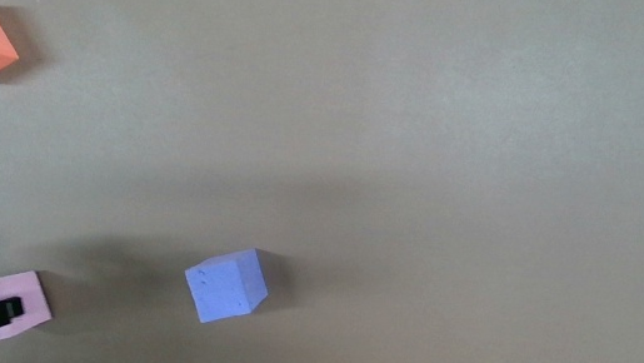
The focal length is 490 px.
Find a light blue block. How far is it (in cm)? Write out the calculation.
Position in the image: (228, 286)
Opposite edges: (193, 296), (262, 276)
Size in the image = sqrt((262 - 193)**2 + (296 - 276)**2) = 72 px
Real size ~ 7.8 cm
Distance from the camera = focal length * real size / size in the image = 490 * 7.8 / 72 = 53.1 cm
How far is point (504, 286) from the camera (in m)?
0.552
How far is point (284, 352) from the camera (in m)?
0.596
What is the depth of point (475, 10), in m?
0.491
